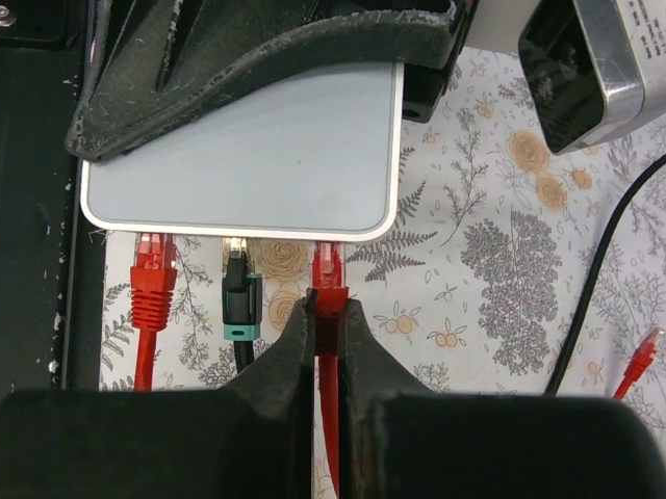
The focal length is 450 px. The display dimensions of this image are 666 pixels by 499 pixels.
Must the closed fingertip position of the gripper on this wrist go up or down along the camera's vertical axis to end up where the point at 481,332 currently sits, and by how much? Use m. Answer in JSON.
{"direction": "down", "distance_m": 0.041}

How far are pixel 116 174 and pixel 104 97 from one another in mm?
24

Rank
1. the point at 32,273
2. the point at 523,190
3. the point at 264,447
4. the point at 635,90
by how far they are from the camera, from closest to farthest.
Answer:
the point at 264,447 < the point at 635,90 < the point at 32,273 < the point at 523,190

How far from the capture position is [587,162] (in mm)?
407

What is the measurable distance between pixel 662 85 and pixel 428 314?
0.230 metres

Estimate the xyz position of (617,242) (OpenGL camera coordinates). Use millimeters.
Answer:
(246, 6, -388)

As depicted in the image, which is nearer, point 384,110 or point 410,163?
point 384,110

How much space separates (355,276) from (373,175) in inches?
7.36

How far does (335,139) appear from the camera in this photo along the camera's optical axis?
0.138m

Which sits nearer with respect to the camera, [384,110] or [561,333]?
[384,110]

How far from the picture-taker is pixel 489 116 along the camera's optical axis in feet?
1.297

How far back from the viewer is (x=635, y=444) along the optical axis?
3.2 centimetres

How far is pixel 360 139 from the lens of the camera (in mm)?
138

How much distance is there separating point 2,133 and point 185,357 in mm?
189

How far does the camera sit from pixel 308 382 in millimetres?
81

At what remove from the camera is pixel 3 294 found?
26.2cm

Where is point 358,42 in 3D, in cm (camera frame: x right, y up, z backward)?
(0.7, 5.8, -12.5)

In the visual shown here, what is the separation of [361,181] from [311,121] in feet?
0.080

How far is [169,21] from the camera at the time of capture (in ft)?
0.446

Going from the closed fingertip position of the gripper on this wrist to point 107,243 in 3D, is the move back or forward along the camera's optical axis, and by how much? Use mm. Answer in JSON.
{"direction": "forward", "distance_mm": 136}

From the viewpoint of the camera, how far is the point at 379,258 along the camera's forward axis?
328 mm

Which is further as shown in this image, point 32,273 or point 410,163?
point 410,163

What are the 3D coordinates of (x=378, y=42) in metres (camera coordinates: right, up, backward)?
(0.012, 0.057, -0.124)

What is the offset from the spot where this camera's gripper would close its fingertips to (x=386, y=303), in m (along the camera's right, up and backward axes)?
(0.040, -0.018, -0.170)

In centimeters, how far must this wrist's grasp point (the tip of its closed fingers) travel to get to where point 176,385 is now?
16.5

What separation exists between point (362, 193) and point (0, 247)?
25.0cm

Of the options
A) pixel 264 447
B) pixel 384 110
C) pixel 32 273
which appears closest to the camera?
pixel 264 447
